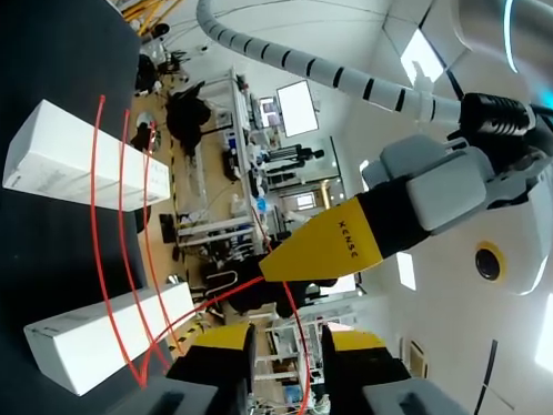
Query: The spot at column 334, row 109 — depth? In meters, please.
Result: 4.49m
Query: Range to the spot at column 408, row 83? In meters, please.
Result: 2.19m
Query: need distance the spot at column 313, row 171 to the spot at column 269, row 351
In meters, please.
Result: 3.98m
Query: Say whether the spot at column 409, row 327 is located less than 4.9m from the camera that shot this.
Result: Yes
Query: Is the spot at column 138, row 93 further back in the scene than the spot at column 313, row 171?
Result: No
